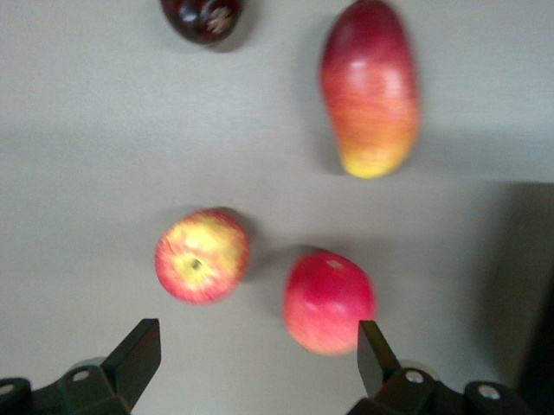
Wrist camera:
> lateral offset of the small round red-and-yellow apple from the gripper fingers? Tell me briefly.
Probably 0.048 m to the left.
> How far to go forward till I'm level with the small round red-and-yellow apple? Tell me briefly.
0.088 m ahead.
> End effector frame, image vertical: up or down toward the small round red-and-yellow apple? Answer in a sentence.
Camera frame says up.
